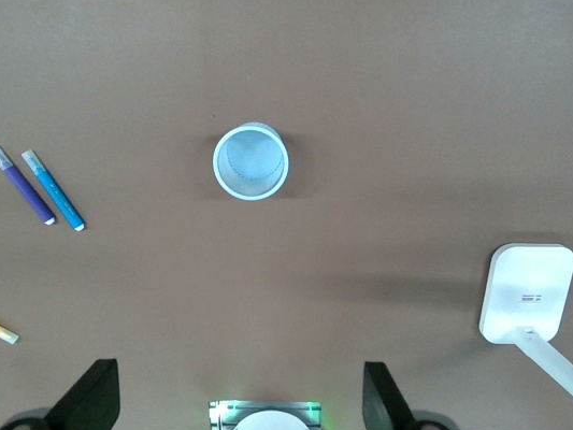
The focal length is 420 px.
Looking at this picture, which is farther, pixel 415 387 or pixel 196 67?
pixel 415 387

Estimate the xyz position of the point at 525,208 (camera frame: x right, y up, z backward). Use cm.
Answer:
(35.1, 1.0, -62.0)

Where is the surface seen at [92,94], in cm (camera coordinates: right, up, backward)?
(-26.5, 16.5, -56.0)

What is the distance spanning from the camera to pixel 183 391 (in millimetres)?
714

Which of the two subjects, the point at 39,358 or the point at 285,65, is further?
the point at 39,358

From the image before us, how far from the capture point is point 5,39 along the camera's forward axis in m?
0.536

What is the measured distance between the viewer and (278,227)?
624mm

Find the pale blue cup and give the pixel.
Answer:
(251, 161)

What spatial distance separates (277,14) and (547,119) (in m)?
0.394

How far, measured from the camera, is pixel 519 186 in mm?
610

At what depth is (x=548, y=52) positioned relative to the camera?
1.818ft

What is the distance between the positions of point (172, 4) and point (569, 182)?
0.602 m

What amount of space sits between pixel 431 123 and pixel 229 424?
23.81 inches

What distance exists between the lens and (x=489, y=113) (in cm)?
57.7

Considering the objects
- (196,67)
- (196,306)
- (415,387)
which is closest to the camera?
(196,67)

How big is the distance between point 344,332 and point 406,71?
408mm

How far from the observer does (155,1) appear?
0.527m

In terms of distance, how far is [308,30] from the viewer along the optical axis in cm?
54.1
